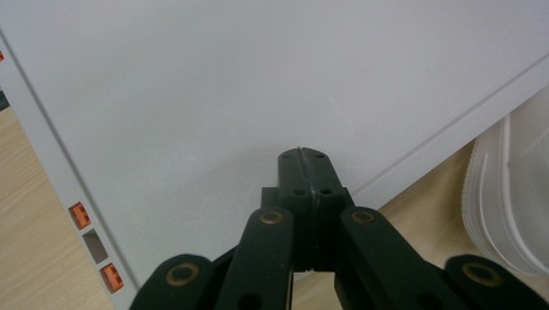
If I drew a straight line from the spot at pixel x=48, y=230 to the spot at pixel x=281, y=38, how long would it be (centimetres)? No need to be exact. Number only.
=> 29
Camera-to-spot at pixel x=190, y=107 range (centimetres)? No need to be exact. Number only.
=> 12
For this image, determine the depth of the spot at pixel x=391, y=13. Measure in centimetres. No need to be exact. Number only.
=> 13
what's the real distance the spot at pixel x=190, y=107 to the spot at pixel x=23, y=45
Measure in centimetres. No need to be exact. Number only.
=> 8
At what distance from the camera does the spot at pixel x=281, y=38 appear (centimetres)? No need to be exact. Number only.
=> 13
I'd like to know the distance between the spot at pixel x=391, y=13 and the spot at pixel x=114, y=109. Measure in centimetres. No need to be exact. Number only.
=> 13
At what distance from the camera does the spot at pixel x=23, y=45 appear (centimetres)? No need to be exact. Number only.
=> 13
